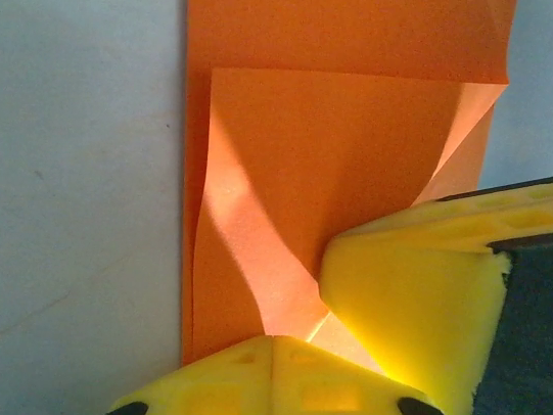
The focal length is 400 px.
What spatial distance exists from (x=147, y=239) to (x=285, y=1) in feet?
0.16

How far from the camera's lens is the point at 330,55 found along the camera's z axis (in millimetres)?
82

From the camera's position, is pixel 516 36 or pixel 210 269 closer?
pixel 210 269

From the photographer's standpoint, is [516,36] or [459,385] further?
[516,36]

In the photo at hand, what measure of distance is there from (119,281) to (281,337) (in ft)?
0.12

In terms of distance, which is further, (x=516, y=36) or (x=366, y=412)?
(x=516, y=36)

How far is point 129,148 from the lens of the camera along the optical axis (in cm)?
6.3

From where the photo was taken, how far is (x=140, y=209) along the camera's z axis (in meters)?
0.07

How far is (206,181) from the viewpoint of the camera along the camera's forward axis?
0.07 meters

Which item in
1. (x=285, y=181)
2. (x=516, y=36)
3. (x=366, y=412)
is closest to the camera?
(x=366, y=412)

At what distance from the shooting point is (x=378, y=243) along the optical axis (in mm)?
80

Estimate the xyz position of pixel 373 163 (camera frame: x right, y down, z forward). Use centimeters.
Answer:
(2.3, -1.1, 9.7)

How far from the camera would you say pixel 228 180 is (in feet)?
0.24

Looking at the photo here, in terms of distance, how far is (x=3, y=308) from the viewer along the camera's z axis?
0.06 m

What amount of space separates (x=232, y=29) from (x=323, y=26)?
0.02 metres

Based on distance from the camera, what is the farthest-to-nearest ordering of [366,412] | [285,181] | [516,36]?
1. [516,36]
2. [285,181]
3. [366,412]

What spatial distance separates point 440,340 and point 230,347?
0.04 m

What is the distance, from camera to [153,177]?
0.07 m

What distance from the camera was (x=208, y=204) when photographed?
7.3 centimetres

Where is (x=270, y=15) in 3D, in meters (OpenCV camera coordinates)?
(-0.001, -0.034, 0.071)

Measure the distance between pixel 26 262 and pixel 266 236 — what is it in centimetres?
4.3

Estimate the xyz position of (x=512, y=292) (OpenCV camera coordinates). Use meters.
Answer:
(0.037, 0.013, 0.063)
